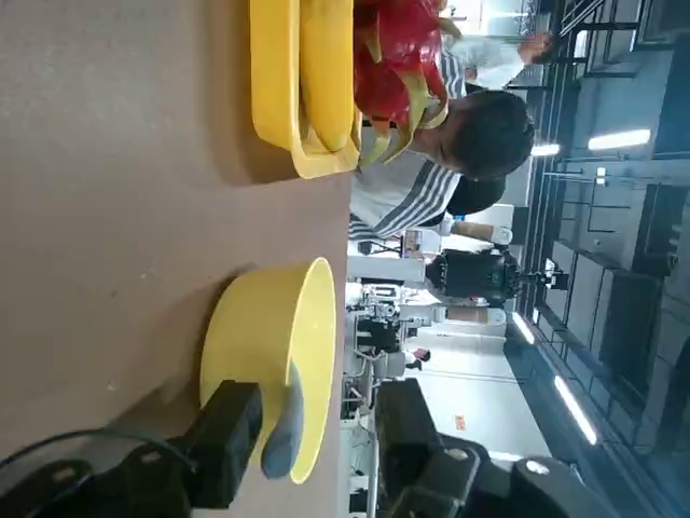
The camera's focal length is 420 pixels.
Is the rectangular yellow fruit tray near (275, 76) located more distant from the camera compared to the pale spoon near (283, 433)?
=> Yes.
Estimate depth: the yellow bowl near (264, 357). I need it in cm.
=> 17.8 cm.
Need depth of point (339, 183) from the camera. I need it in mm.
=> 523 mm.
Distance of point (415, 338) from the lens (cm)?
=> 766.7 cm.
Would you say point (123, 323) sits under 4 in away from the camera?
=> No.
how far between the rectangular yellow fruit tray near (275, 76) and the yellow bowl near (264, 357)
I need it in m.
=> 0.142 m.
